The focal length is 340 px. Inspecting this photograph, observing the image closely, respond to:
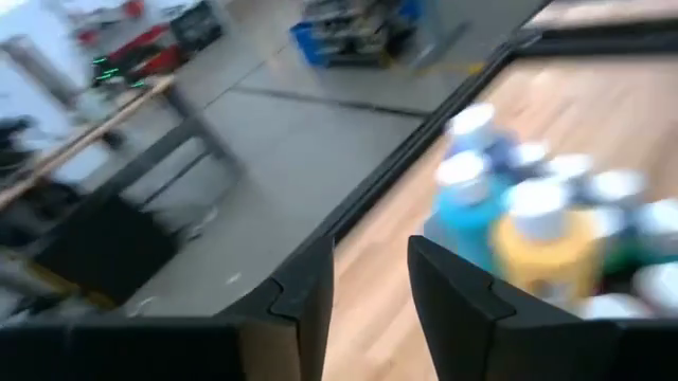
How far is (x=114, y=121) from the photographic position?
2066mm

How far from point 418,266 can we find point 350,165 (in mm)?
2044

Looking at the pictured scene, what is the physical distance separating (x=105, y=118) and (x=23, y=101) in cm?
207.5

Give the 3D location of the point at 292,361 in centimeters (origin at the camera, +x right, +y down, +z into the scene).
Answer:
(-0.8, 2.8, 5.7)

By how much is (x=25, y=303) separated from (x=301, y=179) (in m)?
2.023

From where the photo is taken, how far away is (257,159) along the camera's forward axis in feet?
9.021

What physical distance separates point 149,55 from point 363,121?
349.5cm

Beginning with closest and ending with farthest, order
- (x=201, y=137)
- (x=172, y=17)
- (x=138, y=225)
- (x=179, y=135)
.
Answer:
(x=138, y=225) → (x=179, y=135) → (x=201, y=137) → (x=172, y=17)

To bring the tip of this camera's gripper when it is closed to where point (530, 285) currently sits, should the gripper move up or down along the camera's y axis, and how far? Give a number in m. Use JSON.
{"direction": "down", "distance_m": 0.033}

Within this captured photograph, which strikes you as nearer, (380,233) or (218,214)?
(380,233)

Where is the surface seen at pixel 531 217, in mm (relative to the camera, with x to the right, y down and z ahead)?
(96, 12, 172)

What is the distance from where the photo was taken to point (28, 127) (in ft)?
7.888

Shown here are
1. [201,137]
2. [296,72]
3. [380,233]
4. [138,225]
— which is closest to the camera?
[380,233]

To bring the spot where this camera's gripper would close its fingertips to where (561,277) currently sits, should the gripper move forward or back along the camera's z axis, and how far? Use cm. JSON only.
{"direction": "forward", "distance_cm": 7.0}

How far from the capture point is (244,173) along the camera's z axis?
2.688 m

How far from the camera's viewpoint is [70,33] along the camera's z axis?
3.592 metres

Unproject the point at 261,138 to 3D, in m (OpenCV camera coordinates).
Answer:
(-0.711, -0.490, 3.024)

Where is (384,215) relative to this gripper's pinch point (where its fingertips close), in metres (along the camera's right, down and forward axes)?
(0.046, 0.010, 0.347)

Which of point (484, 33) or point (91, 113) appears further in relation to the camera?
point (484, 33)

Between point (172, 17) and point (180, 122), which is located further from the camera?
point (172, 17)

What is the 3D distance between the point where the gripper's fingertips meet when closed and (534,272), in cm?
12.2

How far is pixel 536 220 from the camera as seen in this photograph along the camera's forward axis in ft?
0.563

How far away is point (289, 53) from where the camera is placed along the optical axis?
4.509 m

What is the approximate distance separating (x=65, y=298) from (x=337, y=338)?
2672 millimetres

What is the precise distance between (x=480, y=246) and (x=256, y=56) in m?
5.156

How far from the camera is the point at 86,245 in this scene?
6.270ft

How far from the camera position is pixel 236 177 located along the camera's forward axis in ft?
8.861
